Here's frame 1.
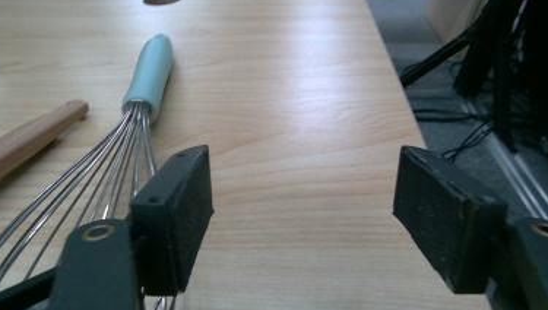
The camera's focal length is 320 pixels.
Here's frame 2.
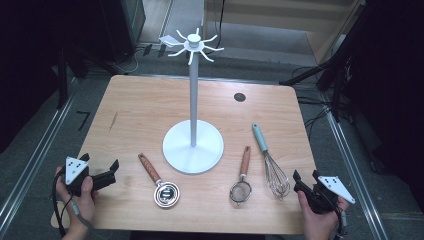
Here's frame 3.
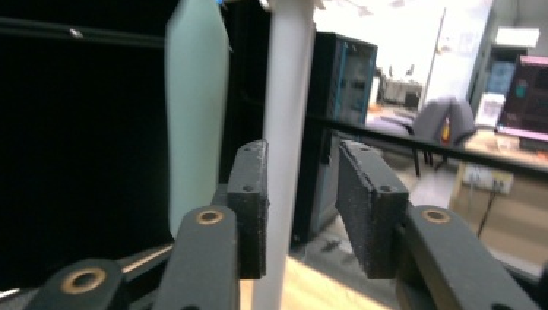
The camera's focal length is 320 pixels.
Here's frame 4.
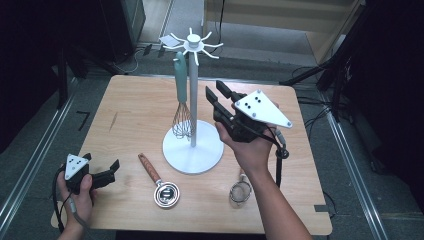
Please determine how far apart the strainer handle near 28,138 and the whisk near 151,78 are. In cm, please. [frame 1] 8.0 centimeters
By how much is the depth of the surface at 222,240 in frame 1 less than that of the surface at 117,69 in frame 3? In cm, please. 94.4 centimeters
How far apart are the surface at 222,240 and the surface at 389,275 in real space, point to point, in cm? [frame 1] 7.9 centimeters
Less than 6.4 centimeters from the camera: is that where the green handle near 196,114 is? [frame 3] no
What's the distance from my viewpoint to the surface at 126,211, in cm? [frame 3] 129.7 centimeters
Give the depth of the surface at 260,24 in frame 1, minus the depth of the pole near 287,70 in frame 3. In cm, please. 19.2 centimeters
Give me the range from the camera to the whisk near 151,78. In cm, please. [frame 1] 21.9 centimeters
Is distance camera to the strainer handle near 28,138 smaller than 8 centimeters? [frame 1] no
